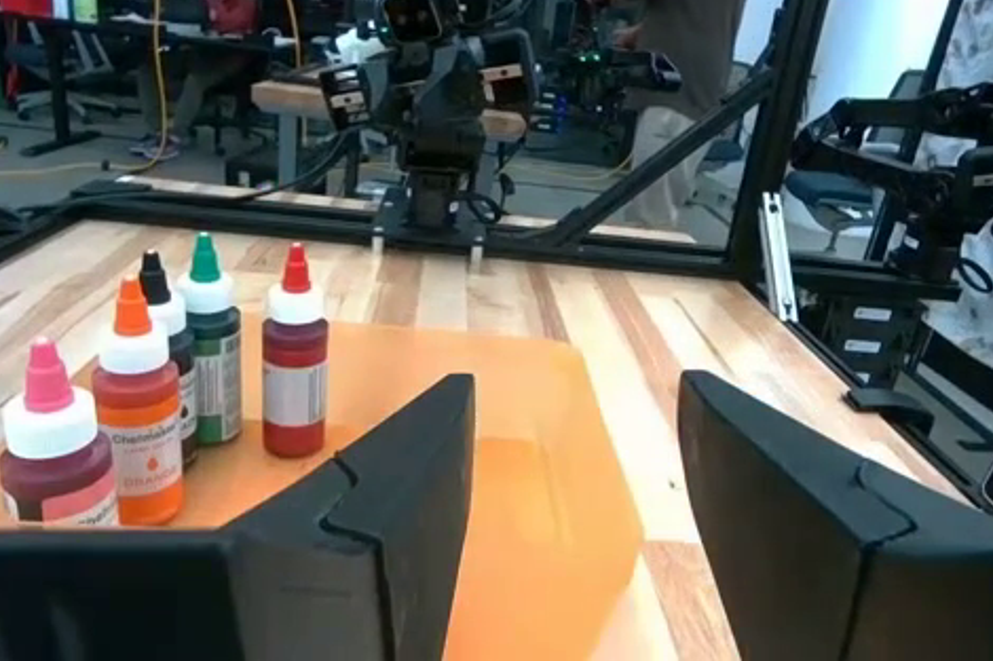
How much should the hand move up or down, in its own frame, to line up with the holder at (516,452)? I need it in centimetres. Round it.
down by 18
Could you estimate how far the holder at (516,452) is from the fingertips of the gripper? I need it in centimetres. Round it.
32
